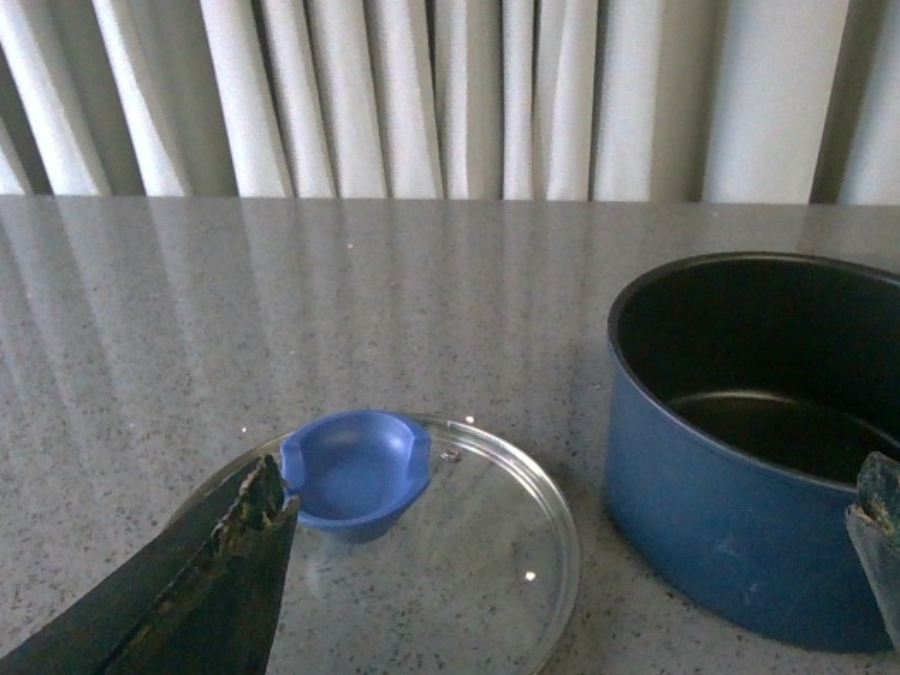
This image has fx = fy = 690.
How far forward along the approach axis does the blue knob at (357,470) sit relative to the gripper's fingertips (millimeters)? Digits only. 123
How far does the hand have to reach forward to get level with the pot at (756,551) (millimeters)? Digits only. 79
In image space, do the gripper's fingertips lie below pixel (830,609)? no
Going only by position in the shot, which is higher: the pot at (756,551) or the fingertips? the fingertips
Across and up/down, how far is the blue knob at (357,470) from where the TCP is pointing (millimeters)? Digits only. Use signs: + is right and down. (-62, 113)
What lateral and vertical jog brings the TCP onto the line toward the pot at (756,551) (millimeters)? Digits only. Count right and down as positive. (76, 108)
